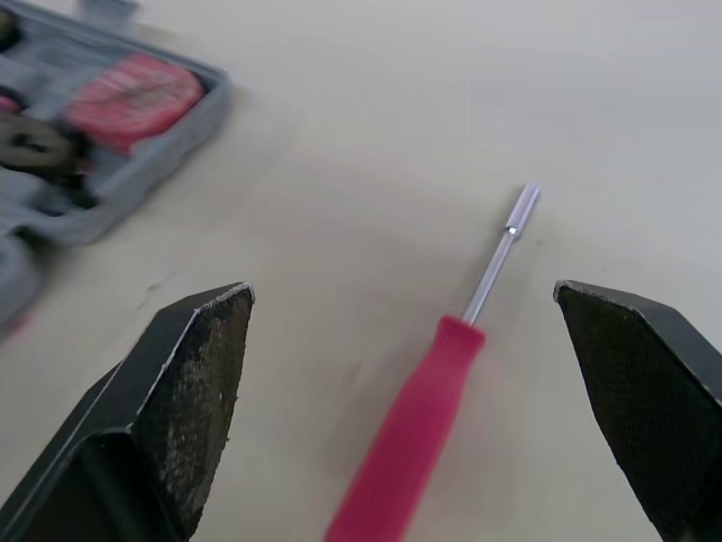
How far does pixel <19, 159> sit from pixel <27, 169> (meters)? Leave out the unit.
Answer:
0.006
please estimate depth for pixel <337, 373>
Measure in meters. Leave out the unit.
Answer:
0.157
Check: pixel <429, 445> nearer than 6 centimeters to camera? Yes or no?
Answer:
No
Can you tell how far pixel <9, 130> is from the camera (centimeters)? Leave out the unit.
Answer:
21.0
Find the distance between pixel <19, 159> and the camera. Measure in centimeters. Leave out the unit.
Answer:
20.0
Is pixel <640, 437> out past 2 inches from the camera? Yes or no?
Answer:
Yes
